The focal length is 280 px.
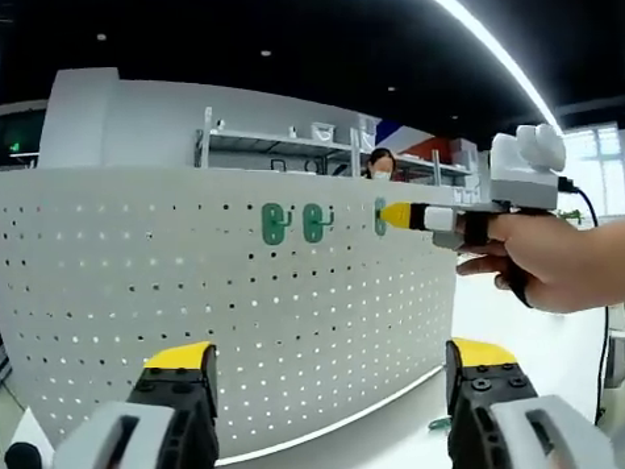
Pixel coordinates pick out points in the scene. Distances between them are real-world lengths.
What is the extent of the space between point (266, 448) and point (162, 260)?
0.286 meters

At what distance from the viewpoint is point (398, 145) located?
408.1 centimetres

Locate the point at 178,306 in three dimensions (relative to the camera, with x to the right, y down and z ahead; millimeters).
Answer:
(-135, 73, 251)

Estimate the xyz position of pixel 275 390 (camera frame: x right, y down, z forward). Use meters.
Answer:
(-0.048, 0.194, 0.306)

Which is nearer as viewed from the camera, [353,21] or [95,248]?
[95,248]

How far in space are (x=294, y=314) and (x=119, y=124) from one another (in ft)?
9.290

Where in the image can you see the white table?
(365, 460)

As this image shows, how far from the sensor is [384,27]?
6.389ft

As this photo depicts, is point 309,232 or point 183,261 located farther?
point 309,232

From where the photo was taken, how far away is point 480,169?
4.627 m

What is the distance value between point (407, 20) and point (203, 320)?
2693 mm

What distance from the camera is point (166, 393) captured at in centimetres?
6.7

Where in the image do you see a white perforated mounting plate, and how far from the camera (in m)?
(233, 328), 0.283 m

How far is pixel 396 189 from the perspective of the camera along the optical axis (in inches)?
15.68

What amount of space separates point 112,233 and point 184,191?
86 millimetres

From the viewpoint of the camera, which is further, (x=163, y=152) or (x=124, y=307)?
(x=163, y=152)

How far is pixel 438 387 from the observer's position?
42.6 cm

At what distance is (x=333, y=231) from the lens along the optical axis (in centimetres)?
34.0

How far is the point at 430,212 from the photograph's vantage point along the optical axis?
224mm
